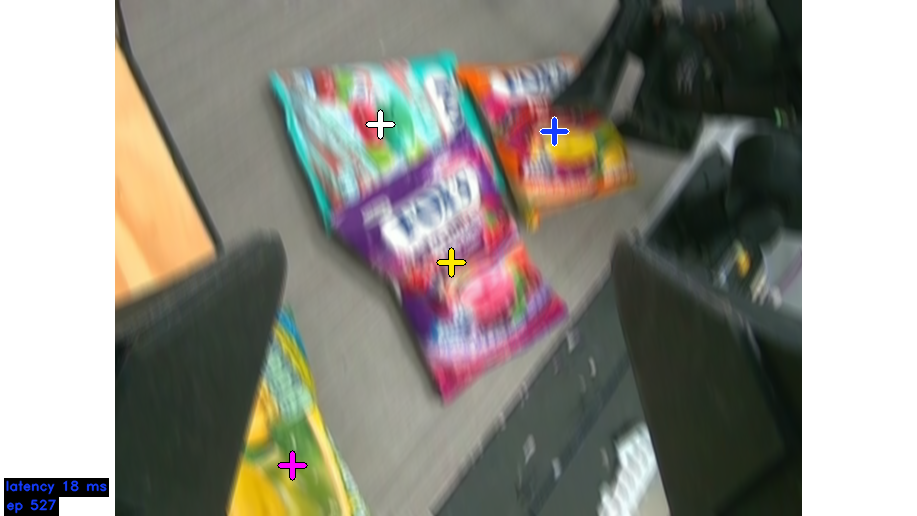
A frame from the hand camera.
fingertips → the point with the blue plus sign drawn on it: 37 cm
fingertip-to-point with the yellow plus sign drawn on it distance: 27 cm
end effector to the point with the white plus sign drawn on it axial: 24 cm
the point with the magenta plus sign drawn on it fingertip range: 11 cm
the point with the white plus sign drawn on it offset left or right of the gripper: left by 6 cm
